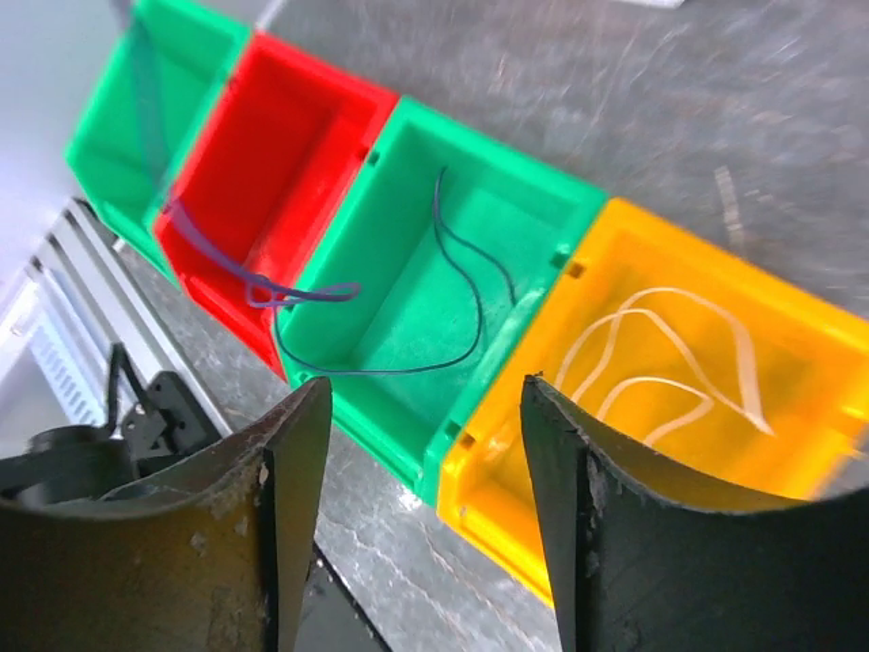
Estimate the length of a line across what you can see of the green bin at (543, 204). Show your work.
True size ≈ 18.1 cm
Opposite edges: (344, 429), (505, 145)
Size in the image = √((505 − 344)² + (429 − 145)²) = 326 px
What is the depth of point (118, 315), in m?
0.453
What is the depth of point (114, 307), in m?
0.456
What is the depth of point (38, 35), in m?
0.391
